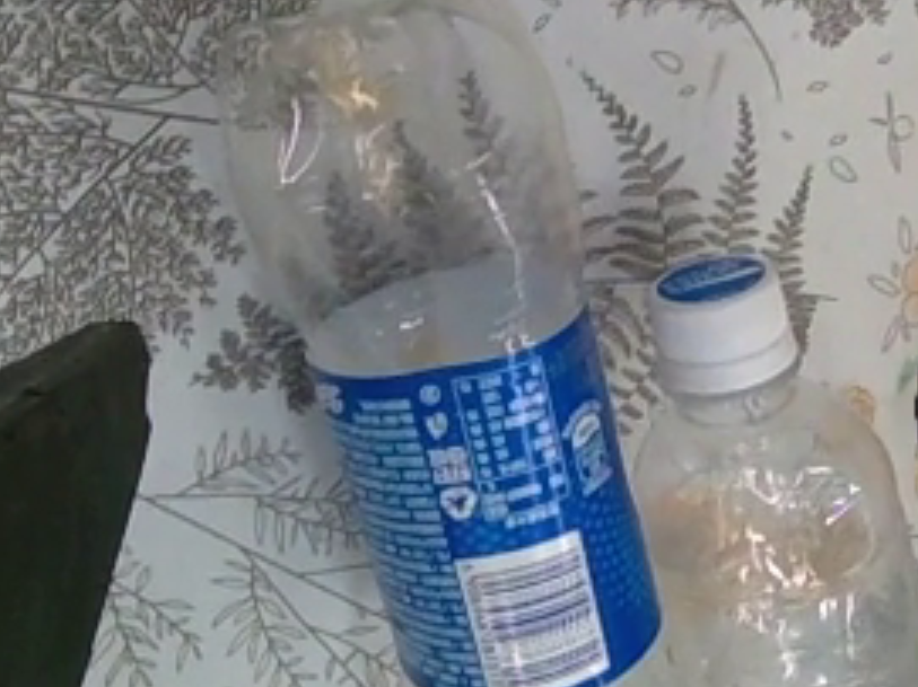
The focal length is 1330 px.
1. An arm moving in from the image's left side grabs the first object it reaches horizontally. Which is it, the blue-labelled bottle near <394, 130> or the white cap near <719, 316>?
The blue-labelled bottle
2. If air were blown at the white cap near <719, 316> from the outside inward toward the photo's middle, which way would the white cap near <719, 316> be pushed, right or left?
Left
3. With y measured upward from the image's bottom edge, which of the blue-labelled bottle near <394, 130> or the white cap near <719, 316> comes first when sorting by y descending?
The blue-labelled bottle
